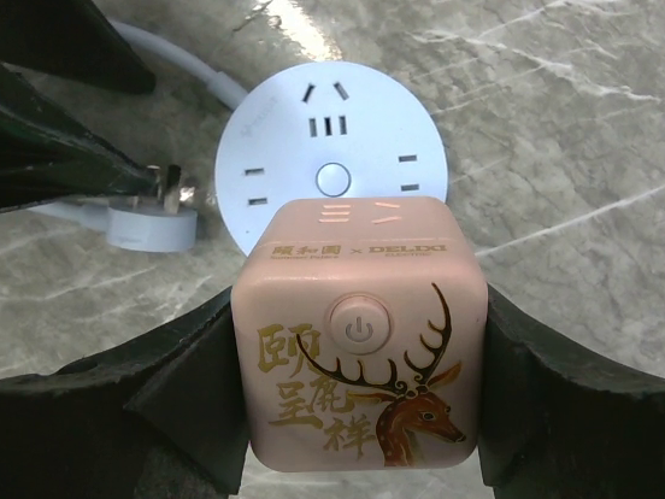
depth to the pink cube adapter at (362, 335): 101 millimeters
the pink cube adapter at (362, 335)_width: 54 millimeters
